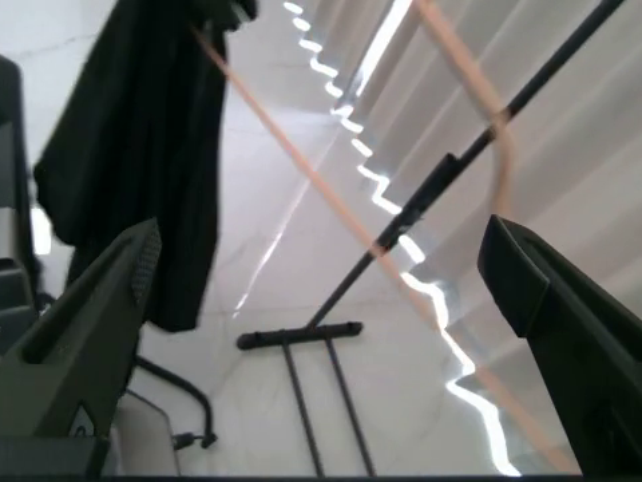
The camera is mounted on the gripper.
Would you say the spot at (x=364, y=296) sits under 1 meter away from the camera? Nope.
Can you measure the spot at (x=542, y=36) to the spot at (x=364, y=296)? About 0.92 meters apart.
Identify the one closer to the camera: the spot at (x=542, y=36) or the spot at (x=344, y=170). Closer: the spot at (x=542, y=36)
